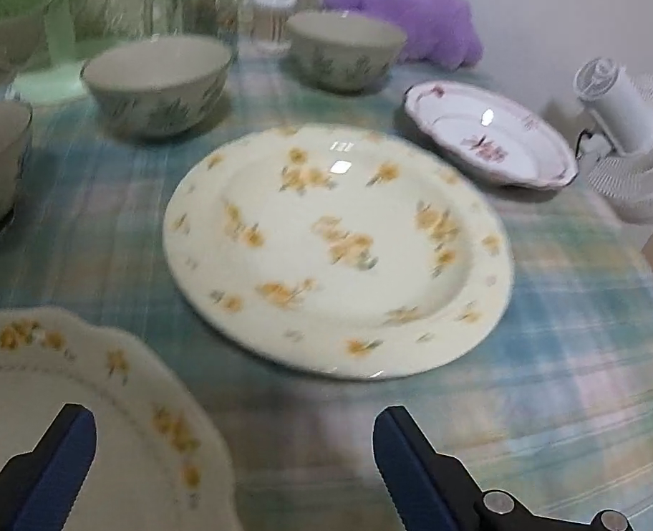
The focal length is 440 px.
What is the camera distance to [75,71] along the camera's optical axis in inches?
15.91

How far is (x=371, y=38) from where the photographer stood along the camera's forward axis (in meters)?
0.448

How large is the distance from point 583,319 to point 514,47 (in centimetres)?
56.9

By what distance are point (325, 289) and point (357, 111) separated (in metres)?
0.238

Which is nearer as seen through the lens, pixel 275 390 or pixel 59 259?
pixel 275 390

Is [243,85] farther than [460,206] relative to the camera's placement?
Yes

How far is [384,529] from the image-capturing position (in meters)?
0.170

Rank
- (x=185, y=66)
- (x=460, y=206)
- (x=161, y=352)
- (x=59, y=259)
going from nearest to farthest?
(x=161, y=352), (x=59, y=259), (x=460, y=206), (x=185, y=66)

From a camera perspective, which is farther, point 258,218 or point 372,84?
point 372,84

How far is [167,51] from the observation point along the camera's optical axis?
35.0cm

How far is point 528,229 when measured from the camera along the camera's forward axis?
33.1 centimetres

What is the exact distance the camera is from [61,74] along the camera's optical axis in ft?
1.302

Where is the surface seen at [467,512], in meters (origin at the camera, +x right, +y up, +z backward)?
(0.030, -0.047, -0.074)

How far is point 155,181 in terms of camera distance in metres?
0.306

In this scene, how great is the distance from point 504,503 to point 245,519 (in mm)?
128

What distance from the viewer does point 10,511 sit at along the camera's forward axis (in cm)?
5.6

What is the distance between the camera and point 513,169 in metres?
0.382

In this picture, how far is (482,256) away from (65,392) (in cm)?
23.5

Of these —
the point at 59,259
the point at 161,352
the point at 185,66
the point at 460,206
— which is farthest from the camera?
the point at 185,66

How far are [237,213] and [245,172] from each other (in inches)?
1.25

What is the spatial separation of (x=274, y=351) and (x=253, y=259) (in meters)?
0.080

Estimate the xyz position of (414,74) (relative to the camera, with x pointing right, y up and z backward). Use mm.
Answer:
(120, 237, -514)

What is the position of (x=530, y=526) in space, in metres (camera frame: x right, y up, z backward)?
(0.043, -0.049, -0.069)
